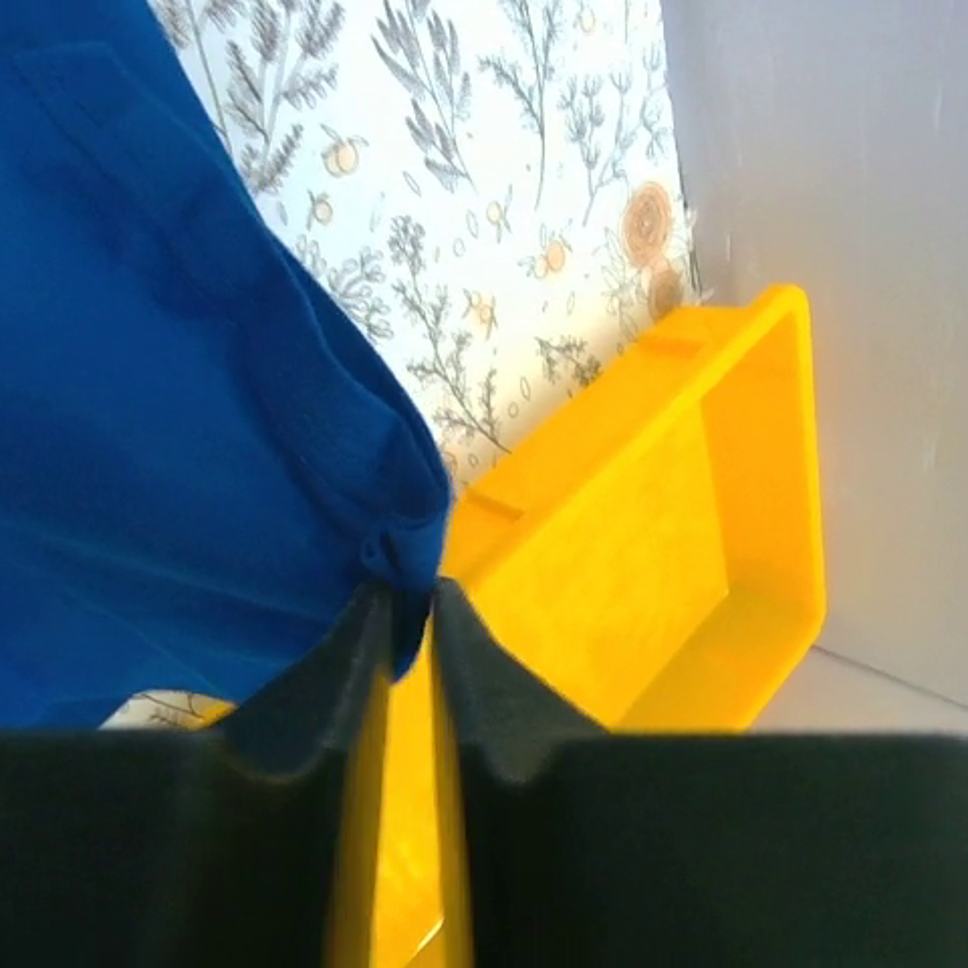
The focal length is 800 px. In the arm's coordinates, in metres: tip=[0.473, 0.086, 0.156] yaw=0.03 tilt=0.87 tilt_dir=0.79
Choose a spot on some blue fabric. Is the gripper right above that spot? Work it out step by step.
Blue fabric: at (97, 462)
Going straight down, the gripper lands at: (410, 594)
Error right in the picture ~ -0.024 m
Error up in the picture ~ 0.009 m
Picture right, in the arm's axes = (cos(yaw), sin(yaw)) = (cos(0.03), sin(0.03)) = (1.000, 0.030)
Picture up, in the arm's axes = (-sin(yaw), cos(yaw)) = (-0.030, 1.000)
Move = error right * picture right + error up * picture up = -0.024 * (1.000, 0.030) + 0.009 * (-0.030, 1.000) = (-0.024, 0.008) m
Goal = tip + move = (0.473, 0.086) + (-0.024, 0.008) = (0.449, 0.094) m
Distance to move = sqrt((-0.024)**2 + 0.008**2) = 0.025 m
Lined up (within 0.02 m)? 0.025 >= 0.02, so no
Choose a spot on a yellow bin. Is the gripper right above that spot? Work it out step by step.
Yellow bin: at (634, 553)
Going straight down, the gripper lands at: (410, 594)
Error right in the picture ~ 0.275 m
Error up in the picture ~ -0.109 m, after correcting for the viewing angle (in raw pixels, the point is above the landing spot)
Picture right, in the arm's axes = (cos(yaw), sin(yaw)) = (cos(0.03), sin(0.03)) = (1.000, 0.030)
Picture up, in the arm's axes = (-sin(yaw), cos(yaw)) = (-0.030, 1.000)
Move = error right * picture right + error up * picture up = 0.275 * (1.000, 0.030) + (-0.109) * (-0.030, 1.000) = (0.278, -0.101) m
Goal = tip + move = (0.473, 0.086) + (0.278, -0.101) = (0.751, -0.015) m
Distance to move = sqrt(0.278**2 + (-0.101)**2) = 0.296 m
Lined up (within 0.02 m)? 0.296 >= 0.02, so no
